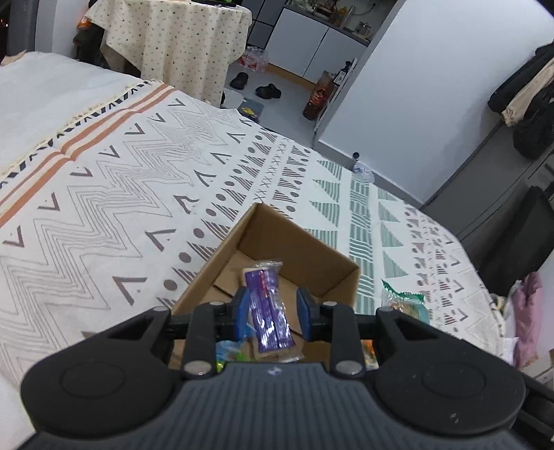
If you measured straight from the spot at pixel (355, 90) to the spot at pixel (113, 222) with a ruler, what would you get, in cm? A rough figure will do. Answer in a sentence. The real-world distance between the spot at pixel (355, 90) and the spot at pixel (113, 222) is approximately 143 centimetres.
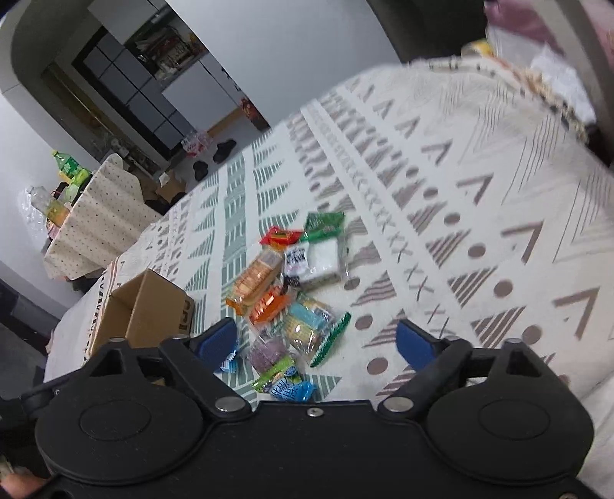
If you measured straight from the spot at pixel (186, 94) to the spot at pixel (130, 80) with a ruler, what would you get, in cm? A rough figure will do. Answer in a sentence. The real-world distance between the spot at pixel (186, 94) and the spot at pixel (130, 80) is approximately 96 centimetres.
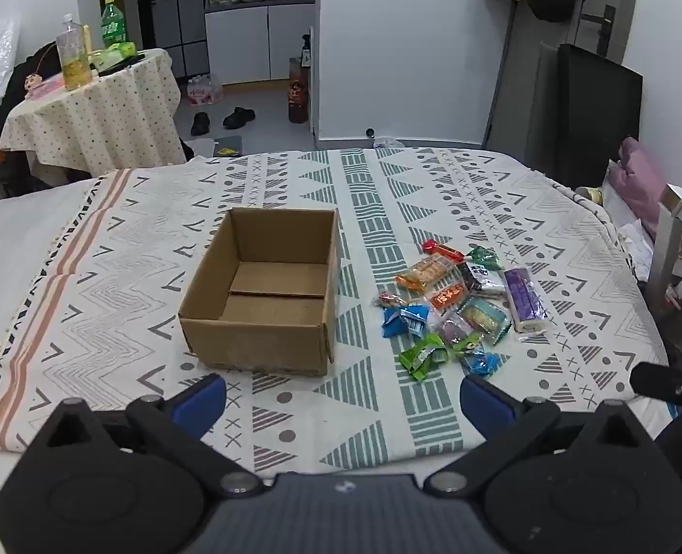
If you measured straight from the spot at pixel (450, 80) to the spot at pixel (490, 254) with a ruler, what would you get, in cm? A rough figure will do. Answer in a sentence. The real-world distance between the spot at pixel (450, 80) and the spot at pixel (490, 254) is approximately 144 centimetres.
